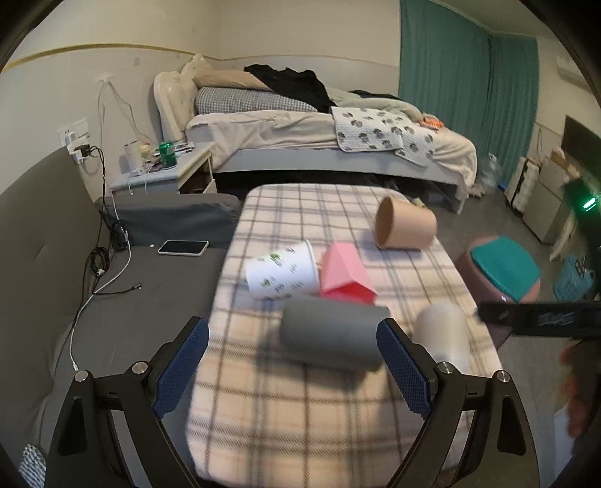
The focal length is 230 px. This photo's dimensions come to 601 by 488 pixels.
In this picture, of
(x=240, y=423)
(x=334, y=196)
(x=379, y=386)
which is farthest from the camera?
(x=334, y=196)

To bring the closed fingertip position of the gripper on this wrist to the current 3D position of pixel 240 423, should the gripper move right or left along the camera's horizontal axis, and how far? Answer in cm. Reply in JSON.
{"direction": "left", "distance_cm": 5.0}

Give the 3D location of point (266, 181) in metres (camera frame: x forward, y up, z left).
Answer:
(1.471, 0.503, 0.171)

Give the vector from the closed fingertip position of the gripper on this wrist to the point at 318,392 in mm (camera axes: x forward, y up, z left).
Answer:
(74, -103, -27)

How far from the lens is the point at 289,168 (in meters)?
1.288

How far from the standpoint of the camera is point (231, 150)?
121.5 centimetres

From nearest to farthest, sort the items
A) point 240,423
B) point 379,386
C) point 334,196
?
point 240,423 < point 379,386 < point 334,196

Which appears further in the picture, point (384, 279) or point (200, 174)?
point (200, 174)

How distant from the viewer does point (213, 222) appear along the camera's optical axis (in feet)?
2.158

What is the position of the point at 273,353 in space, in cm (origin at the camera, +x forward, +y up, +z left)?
(24.0, -10.7, 2.1)

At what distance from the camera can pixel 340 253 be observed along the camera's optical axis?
28.6 cm

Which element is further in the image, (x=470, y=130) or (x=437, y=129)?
(x=470, y=130)

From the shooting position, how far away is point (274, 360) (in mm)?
233

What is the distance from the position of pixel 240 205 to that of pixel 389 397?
0.620 meters

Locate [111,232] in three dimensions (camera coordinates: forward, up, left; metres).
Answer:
(0.633, 0.088, 0.643)

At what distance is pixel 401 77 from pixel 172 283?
3087 millimetres

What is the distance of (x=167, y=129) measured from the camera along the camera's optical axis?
3.528 feet

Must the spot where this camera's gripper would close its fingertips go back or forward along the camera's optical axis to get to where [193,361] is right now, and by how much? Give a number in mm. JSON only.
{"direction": "back", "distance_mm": 41}

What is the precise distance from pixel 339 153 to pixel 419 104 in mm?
2099

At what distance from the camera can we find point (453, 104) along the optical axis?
6.637 feet

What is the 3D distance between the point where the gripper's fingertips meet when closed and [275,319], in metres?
0.151

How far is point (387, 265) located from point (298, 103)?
1275 mm

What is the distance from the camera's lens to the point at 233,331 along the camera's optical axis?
26.0 centimetres

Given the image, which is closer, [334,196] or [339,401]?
[339,401]

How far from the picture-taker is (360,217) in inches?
17.81

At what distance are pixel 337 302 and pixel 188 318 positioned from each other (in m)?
0.415

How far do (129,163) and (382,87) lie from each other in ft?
8.798
